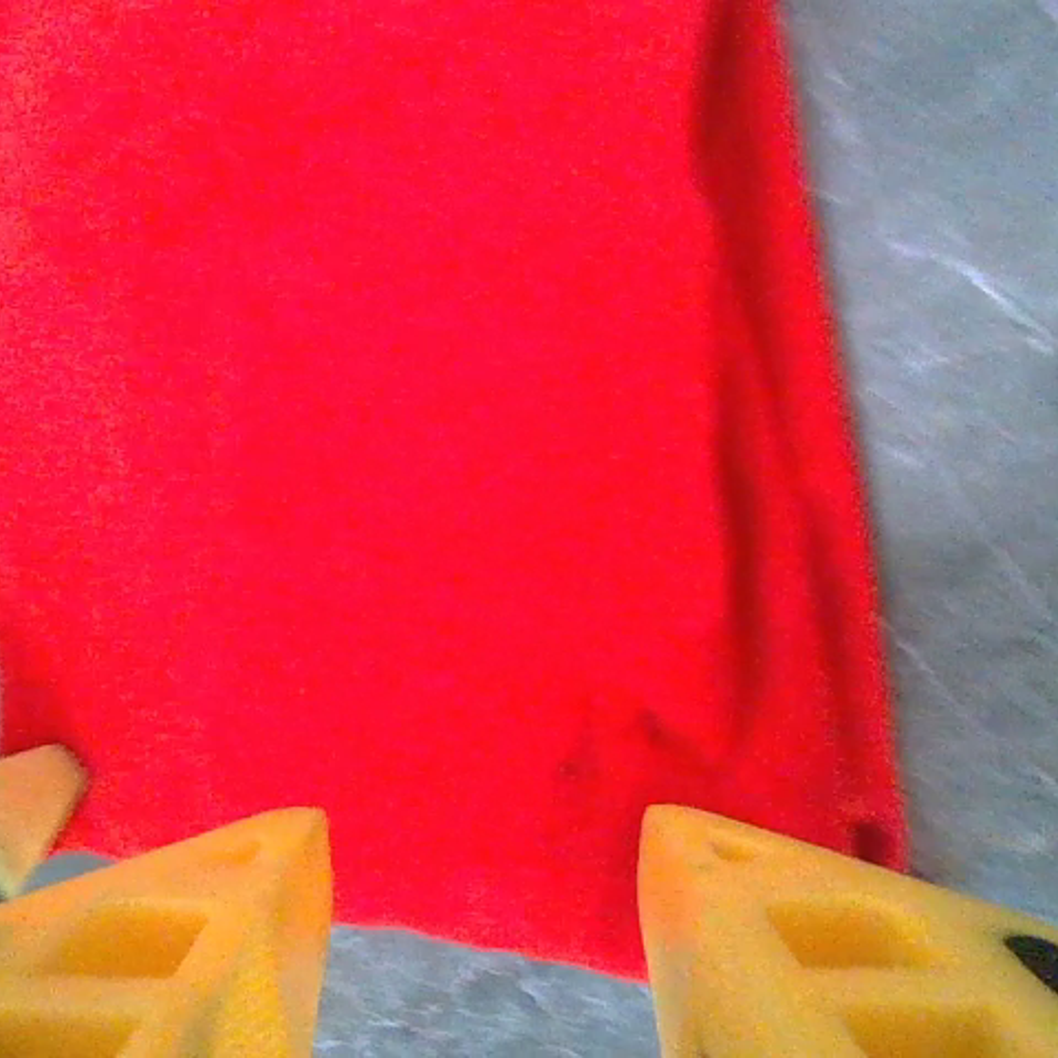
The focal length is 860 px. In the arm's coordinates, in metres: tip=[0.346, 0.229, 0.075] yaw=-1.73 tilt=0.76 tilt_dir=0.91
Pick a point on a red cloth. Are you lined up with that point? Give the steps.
Red cloth: at (386, 340)
Spot straight below the gripper: (695, 719)
Offset right in the picture ≈ -0.062 m
Offset up in the picture ≈ 0.061 m
Picture right, in the arm's axes = (cos(yaw), sin(yaw)) = (cos(-1.73), sin(-1.73)) = (-0.159, -0.987)
Picture up, in the arm's axes = (-sin(yaw), cos(yaw)) = (0.987, -0.159)
Move = offset right · picture right + offset up · picture up = -0.062 · (-0.159, -0.987) + 0.061 · (0.987, -0.159) = (0.070, 0.051) m
Goal = tip + move = (0.346, 0.229) + (0.070, 0.051) = (0.416, 0.280) m
Distance to move = √(0.070² + 0.051²) = 0.087 m
Lined up (within 0.02 m)? 0.087 ≥ 0.02, so no
